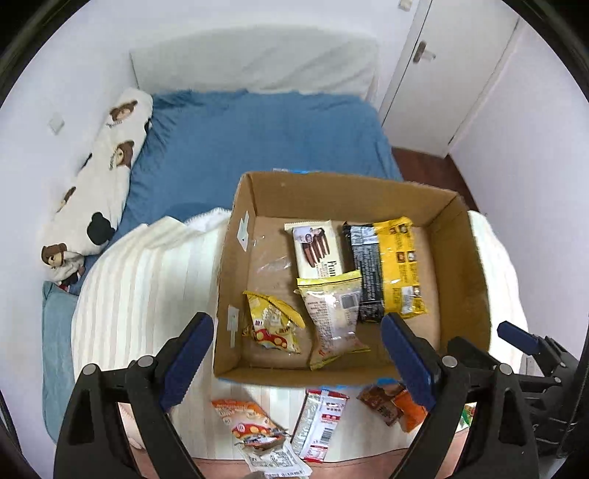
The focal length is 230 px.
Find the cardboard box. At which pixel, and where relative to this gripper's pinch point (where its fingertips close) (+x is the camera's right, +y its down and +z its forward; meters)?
(468,265), offset (0.257, -0.011, 0.133)

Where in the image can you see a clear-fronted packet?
(333, 317)

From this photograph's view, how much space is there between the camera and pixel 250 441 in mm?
221

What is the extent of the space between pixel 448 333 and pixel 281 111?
117.0 cm

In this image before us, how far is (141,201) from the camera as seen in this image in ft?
2.437

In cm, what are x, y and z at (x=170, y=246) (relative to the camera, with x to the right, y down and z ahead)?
(-19.9, -0.5, 32.6)

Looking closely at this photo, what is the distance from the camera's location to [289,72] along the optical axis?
3.357 ft

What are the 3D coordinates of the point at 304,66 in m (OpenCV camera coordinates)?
(0.057, -1.055, 0.992)

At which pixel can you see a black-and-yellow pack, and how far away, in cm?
(390, 267), 29.4 cm

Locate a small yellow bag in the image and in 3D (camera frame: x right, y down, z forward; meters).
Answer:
[271, 321], at (-0.028, 0.086, 0.264)

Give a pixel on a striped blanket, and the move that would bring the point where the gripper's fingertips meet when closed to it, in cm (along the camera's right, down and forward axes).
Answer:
(147,280), offset (-22.5, 1.2, 16.3)

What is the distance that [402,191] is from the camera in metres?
0.289

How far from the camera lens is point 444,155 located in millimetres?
1728

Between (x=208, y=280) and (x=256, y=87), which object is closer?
(x=208, y=280)

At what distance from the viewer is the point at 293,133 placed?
3.101 feet

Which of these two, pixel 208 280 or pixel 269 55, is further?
pixel 269 55

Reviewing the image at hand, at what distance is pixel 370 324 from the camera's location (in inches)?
11.66

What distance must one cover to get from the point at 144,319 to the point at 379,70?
64.94 inches

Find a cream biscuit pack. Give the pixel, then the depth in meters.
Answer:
[318, 249], 0.311 meters

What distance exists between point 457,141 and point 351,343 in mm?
2101

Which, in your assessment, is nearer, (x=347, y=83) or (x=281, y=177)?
(x=281, y=177)

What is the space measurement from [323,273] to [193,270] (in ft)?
0.608

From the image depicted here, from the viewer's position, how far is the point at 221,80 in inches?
40.26
